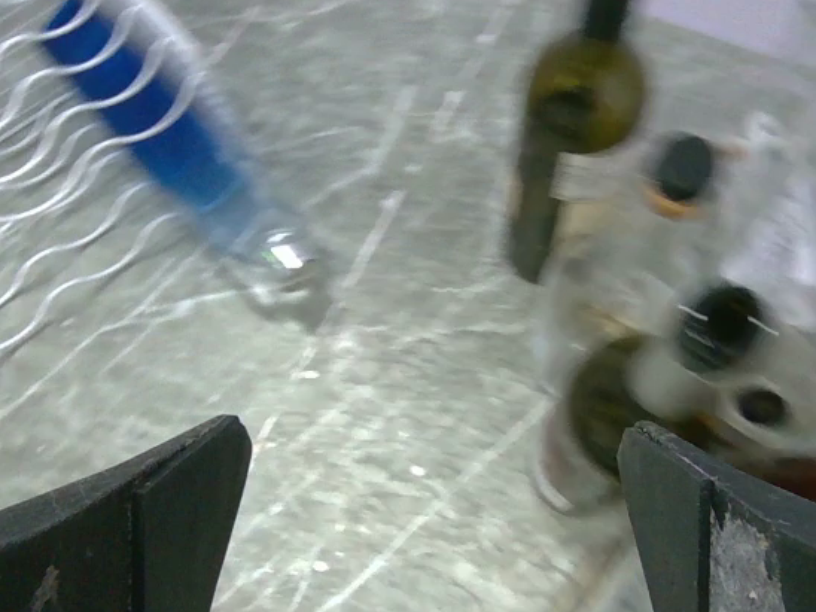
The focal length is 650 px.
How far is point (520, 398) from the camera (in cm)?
49.2
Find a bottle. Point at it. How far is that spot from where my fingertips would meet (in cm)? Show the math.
Where the fingertips would meet: at (433, 434), depth ≈ 14.9 cm
Bottle: at (588, 88), depth ≈ 33.1 cm
Ahead = object depth − fingertip depth = 33.1 − 14.9 = 18.2 cm
Right of the fingertips ≈ 7.3 cm
Down from the fingertips ≈ -15.5 cm
Total distance = √(ahead² + right² + down²) = √(18.2² + 7.3² + (-15.5)²) = 25.0 cm
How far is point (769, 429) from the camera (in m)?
0.345
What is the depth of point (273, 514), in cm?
46.6
